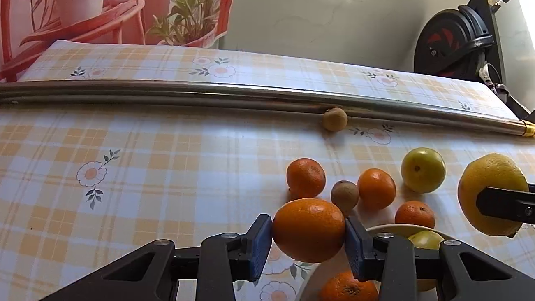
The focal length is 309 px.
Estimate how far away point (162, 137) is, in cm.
28.6
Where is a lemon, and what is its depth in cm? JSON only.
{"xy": [490, 171], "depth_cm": 18.2}
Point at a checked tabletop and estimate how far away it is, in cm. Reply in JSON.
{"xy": [147, 168], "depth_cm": 25.4}
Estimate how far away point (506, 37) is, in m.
1.15
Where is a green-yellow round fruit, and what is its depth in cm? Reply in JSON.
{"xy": [423, 170], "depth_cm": 28.9}
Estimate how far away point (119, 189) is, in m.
0.23
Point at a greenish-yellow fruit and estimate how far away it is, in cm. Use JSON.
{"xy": [425, 238], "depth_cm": 20.9}
